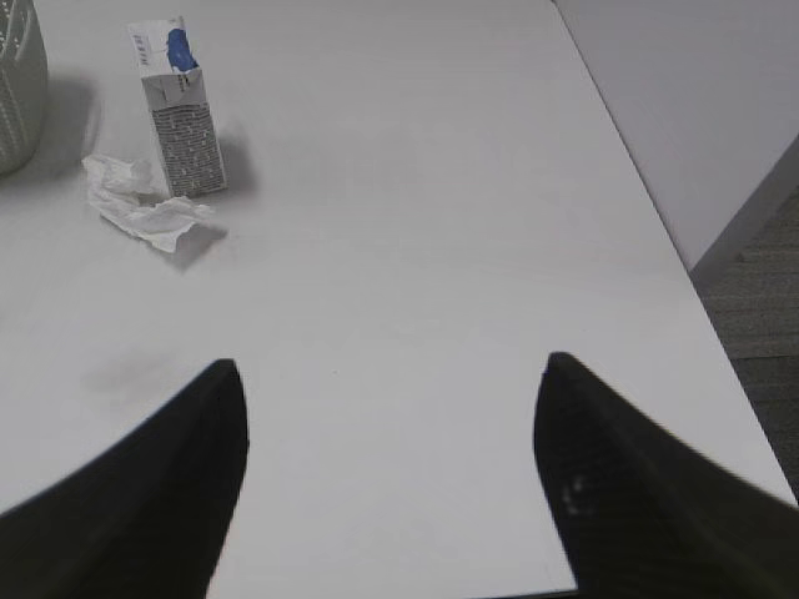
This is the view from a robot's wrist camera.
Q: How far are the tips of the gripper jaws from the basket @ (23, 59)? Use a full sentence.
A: The Euclidean distance from the gripper fingertips to the basket is 428 mm.
